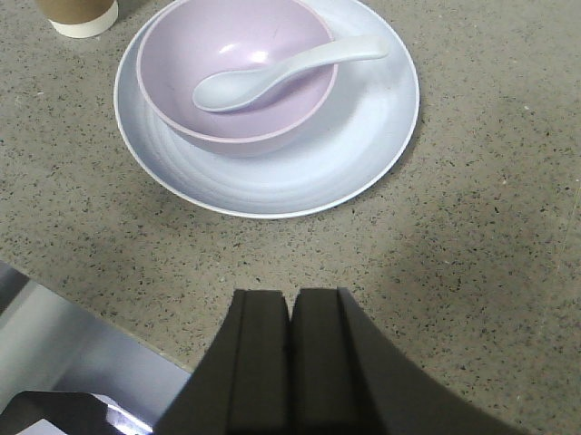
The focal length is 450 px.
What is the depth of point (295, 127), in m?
0.28
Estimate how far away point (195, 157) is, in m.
0.33
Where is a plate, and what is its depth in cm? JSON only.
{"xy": [358, 135], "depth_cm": 34.5}
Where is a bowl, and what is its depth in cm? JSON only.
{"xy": [202, 38], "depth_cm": 34.9}
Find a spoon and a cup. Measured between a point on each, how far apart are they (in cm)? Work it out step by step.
Spoon: at (224, 91), depth ≈ 35.4 cm
Cup: at (77, 18), depth ≈ 37.5 cm
Offset across the image ≈ 14.0 cm
Depth offset = 37.5 - 35.4 = 2.1 cm
Distance = √(offset across the image² + depth offset²) = √(14.0² + 2.1²) = 14.2 cm
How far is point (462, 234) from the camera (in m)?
0.32
